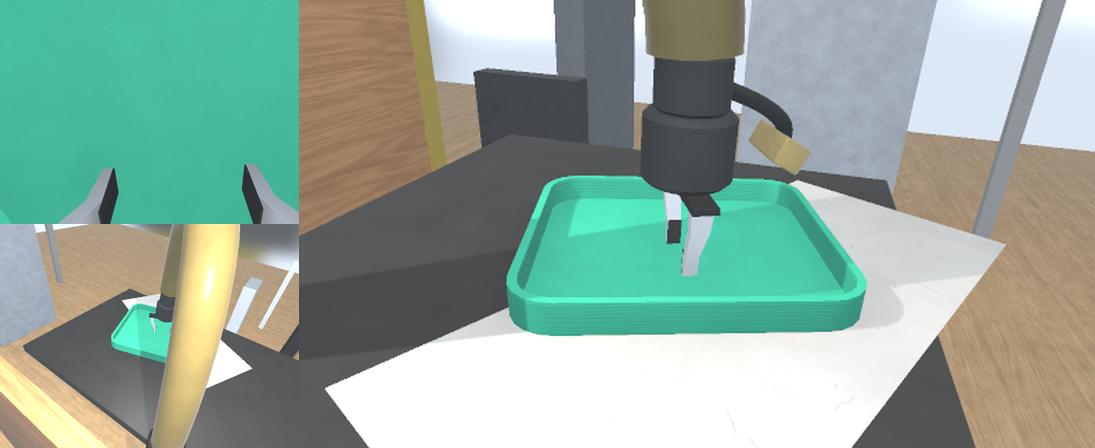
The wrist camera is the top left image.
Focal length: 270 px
[INFO] camera range to the tray at [177, 112]: 109mm
[INFO] viewer distance to the spot at pixel [42, 137]: 120mm
[INFO] line length the spot at pixel [274, 106] to the spot at pixel [80, 184]: 93mm
[INFO] camera depth of the spot at pixel [274, 106]: 103mm
[INFO] measured depth of the spot at pixel [34, 85]: 110mm
